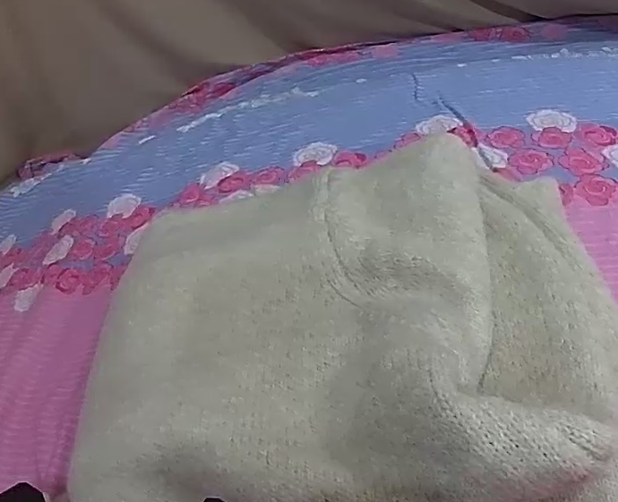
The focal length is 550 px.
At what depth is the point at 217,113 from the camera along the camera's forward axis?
0.578 metres

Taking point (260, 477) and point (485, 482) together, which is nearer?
point (485, 482)

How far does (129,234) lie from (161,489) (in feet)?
1.016

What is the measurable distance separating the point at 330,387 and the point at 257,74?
0.552 metres

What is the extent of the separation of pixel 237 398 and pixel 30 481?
20.4 centimetres

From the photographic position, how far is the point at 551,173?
34.0 cm

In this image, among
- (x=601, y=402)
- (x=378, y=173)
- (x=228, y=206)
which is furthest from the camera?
(x=228, y=206)

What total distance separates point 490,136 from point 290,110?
0.208m

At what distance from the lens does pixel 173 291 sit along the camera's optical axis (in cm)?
26.7

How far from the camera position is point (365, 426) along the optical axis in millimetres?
155

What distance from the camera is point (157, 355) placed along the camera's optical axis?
230 millimetres

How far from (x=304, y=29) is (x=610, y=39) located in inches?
13.42

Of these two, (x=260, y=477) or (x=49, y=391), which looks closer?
(x=260, y=477)

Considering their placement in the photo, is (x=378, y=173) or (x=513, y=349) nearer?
(x=513, y=349)

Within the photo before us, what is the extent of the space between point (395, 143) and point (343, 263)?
204 mm

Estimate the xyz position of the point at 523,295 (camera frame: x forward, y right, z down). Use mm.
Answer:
(201, 82, 16)

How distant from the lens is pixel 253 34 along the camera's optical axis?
0.642 meters

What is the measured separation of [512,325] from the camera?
190mm

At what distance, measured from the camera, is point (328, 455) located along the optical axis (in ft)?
0.527

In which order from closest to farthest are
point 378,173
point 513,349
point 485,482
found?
point 485,482, point 513,349, point 378,173

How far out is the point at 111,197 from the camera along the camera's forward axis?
52.5 centimetres

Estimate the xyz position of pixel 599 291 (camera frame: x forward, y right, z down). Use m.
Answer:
(0.204, 0.118, 0.014)

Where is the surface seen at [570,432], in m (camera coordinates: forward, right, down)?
(0.119, 0.064, 0.044)
